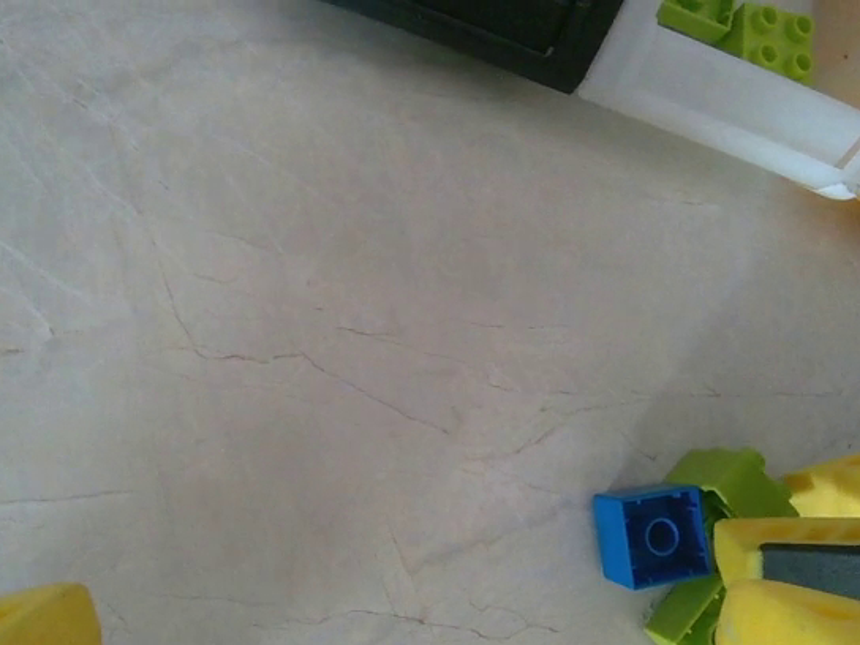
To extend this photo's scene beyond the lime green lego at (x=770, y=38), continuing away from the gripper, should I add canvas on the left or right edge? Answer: right
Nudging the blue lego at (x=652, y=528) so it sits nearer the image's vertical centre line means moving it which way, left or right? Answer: left
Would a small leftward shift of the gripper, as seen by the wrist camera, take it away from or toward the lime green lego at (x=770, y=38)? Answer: away from
